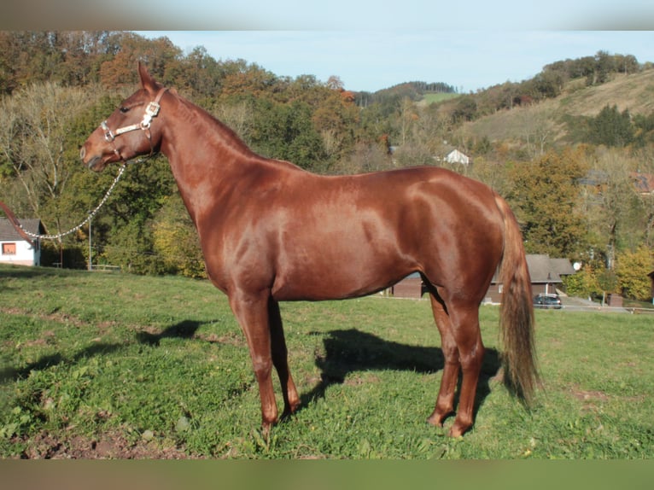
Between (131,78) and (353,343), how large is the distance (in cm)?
3302

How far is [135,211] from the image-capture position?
36656mm

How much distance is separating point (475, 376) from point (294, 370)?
2525 millimetres

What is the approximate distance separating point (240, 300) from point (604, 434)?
3.51 meters

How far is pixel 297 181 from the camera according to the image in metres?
4.59

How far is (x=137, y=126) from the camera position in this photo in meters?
4.73

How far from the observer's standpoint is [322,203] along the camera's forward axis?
4.39m

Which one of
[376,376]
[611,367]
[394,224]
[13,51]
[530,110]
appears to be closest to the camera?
[394,224]

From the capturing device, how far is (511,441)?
14.8 feet

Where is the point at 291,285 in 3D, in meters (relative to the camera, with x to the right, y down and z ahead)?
(-0.31, 0.36, 4.48)

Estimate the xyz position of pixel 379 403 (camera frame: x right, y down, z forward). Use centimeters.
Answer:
(55, 165, 525)

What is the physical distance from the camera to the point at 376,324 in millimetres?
14062

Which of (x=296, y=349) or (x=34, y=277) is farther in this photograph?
(x=34, y=277)

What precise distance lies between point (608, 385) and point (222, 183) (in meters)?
5.78

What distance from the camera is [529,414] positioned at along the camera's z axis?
5.12m

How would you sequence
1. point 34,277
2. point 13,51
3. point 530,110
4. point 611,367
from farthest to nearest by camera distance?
point 530,110 > point 13,51 > point 34,277 > point 611,367

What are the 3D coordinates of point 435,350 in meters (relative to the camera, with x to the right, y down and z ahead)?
(2.00, 1.94, 9.30)

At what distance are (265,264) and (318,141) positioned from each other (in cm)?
3620

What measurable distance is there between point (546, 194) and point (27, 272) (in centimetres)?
3419

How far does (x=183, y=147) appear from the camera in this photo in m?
4.80

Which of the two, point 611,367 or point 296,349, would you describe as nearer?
point 296,349

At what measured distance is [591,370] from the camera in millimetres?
9047

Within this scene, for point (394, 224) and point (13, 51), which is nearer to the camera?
point (394, 224)
